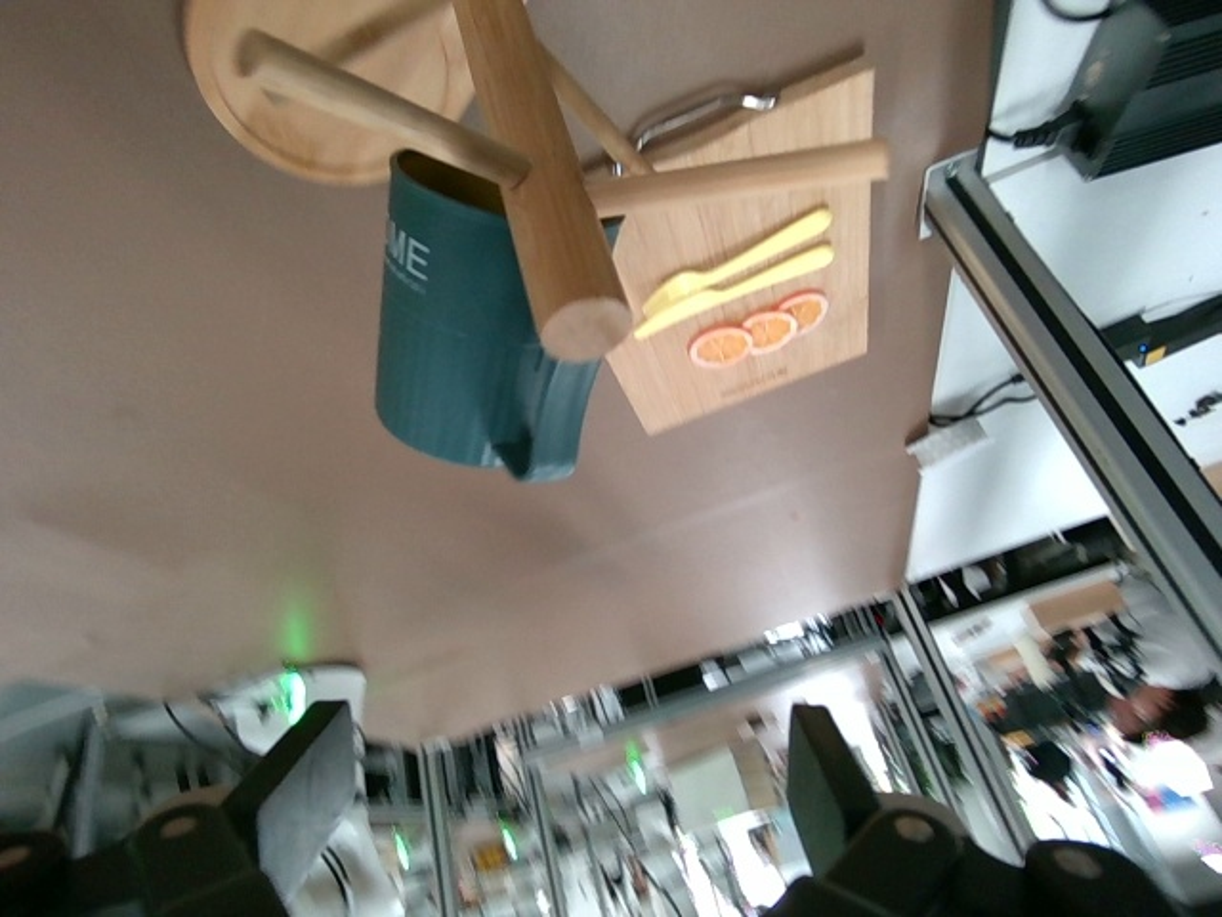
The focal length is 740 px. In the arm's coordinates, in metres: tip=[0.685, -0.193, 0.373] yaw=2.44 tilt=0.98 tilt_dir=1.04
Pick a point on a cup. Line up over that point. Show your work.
Cup: pixel (449, 344)
Spot straight below the gripper: (469, 306)
Error right in the picture ~ -0.010 m
Error up in the picture ~ -0.012 m
Picture right, in the arm's axes = (cos(yaw), sin(yaw)) = (cos(2.44), sin(2.44)) = (-0.764, 0.645)
Picture up, in the arm's axes = (-sin(yaw), cos(yaw)) = (-0.645, -0.764)
Move = error right * picture right + error up * picture up = -0.010 * (-0.764, 0.645) + (-0.012) * (-0.645, -0.764) = (0.015, 0.003) m
Target = tip + move = (0.685, -0.193) + (0.015, 0.003) = (0.700, -0.190) m
Length of the move = sqrt(0.015**2 + 0.003**2) = 0.015 m
Lined up to begin with (within 0.02 m)? 0.015 < 0.02, so yes
